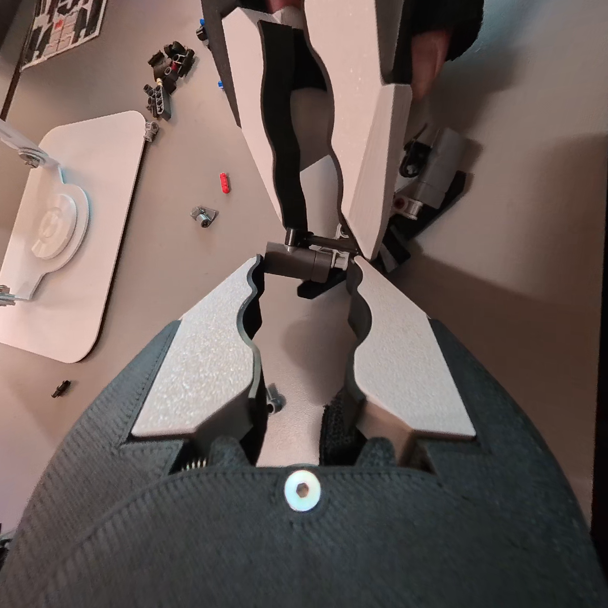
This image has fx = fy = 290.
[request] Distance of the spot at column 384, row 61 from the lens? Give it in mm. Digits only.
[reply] 79
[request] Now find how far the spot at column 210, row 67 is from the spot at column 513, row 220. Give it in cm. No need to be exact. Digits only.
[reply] 25
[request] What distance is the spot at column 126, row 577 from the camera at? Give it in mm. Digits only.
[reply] 43
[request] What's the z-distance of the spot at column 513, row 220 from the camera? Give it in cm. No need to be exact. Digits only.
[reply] 14
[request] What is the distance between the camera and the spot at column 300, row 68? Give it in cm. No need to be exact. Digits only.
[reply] 12
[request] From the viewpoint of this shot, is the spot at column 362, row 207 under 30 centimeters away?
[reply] yes
